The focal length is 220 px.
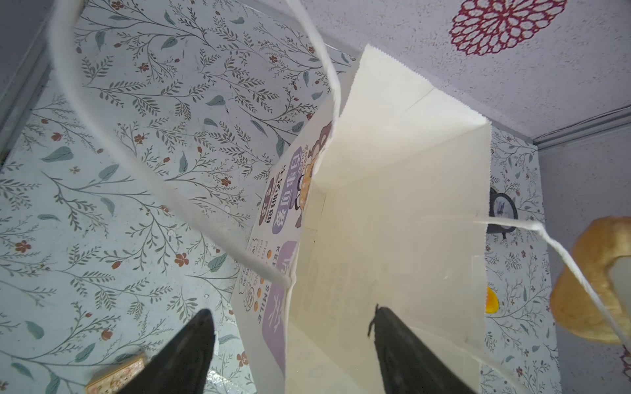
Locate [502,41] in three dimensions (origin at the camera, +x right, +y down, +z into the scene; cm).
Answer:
(43.3, -30.2, 46.5)

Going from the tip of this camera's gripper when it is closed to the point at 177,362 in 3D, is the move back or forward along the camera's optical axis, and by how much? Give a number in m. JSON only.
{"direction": "back", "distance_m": 0.028}

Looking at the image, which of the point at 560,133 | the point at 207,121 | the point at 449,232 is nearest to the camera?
the point at 449,232

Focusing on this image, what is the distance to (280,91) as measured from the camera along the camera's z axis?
42.6 centimetres

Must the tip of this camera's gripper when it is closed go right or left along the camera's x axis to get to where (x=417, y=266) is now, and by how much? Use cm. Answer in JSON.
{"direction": "right", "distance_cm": 9.6}

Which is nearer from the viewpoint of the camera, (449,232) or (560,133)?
(449,232)

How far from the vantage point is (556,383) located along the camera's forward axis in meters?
0.513

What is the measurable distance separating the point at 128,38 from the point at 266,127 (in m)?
0.253

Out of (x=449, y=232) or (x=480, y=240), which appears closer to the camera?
(x=480, y=240)

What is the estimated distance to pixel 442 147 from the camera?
0.612 ft

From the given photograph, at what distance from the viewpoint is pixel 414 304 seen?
168mm

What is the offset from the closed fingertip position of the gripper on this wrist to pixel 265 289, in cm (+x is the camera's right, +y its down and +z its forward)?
(-2.7, 2.4, 9.4)

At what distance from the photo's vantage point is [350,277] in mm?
255

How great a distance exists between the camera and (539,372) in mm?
503

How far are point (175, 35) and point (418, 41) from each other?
500mm

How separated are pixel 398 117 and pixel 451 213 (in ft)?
0.260

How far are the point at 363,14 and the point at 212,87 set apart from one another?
13.67 inches

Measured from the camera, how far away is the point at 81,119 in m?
0.313

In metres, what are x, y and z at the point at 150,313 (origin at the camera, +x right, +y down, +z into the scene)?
(-0.201, 0.151, 0.301)

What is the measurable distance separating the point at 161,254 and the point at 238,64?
330 millimetres

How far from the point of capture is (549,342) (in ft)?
1.740

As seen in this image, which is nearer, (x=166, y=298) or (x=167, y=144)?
(x=166, y=298)

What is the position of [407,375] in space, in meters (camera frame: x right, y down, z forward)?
(0.035, 0.054, 0.070)

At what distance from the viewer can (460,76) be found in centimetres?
55.5

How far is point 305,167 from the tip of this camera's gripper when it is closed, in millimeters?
108

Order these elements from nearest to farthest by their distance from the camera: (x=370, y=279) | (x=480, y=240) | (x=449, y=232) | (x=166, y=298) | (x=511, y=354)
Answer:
(x=480, y=240), (x=449, y=232), (x=370, y=279), (x=166, y=298), (x=511, y=354)

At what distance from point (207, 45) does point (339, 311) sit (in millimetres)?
453
